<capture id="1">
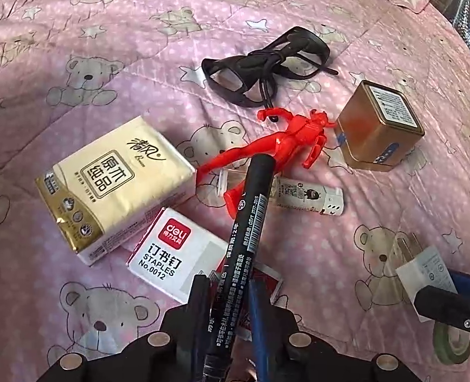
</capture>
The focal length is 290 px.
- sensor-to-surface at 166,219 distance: 6 inches
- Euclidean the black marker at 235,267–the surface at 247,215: 1 inch
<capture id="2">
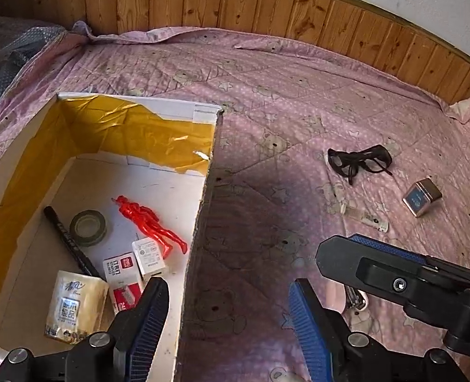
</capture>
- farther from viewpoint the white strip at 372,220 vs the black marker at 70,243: the white strip
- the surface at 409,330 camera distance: 12 inches
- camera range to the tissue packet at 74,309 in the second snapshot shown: 9 inches
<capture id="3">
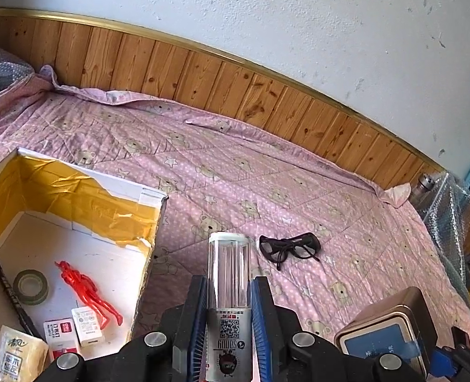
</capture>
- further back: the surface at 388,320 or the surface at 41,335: the surface at 41,335
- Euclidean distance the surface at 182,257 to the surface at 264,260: 6 inches
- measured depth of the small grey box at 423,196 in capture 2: 16 inches
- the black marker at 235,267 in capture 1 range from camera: 5 inches
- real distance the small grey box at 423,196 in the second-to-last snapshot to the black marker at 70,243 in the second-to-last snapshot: 21 inches
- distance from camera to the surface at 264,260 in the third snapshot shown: 20 inches
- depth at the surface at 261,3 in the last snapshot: 25 inches
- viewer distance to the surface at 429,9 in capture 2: 22 inches
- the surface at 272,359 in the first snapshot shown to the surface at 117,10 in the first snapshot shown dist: 14 inches
